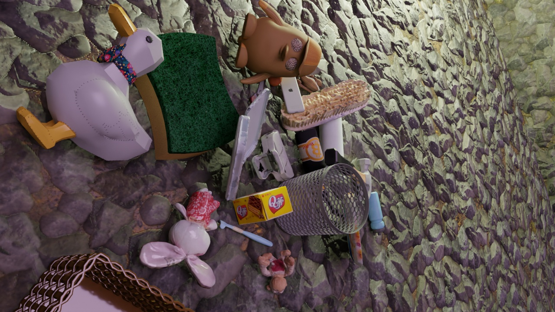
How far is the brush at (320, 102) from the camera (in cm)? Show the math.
Edge pixels: (281, 121), (369, 90)
Physical size across the line of sight ≈ 25.2 cm
Size in the image = √((369 − 281)² + (121 − 90)²) = 93 px
Focal length ≈ 400 px
Depth = focal length × physical size / size in the image = 400 × 25.2 / 93 = 108.4 cm
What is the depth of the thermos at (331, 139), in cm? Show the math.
Edge pixels: (340, 117), (343, 155)
Physical size across the line of sight ≈ 10.7 cm
Size in the image = √((343 − 340)² + (155 − 117)²) = 38 px
Depth = focal length × physical size / size in the image = 400 × 10.7 / 38 = 112.6 cm
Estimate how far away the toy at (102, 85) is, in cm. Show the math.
Edge pixels: (18, 119), (160, 39)
Physical size across the line of sight ≈ 28.1 cm
Size in the image = √((160 − 18)² + (119 − 39)²) = 163 px
Depth = focal length × physical size / size in the image = 400 × 28.1 / 163 = 69.0 cm
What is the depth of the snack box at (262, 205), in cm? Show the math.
Edge pixels: (236, 213), (289, 199)
Physical size across the line of sight ≈ 12.5 cm
Size in the image = √((289 − 236)² + (213 − 199)²) = 55 px
Depth = focal length × physical size / size in the image = 400 × 12.5 / 55 = 90.9 cm
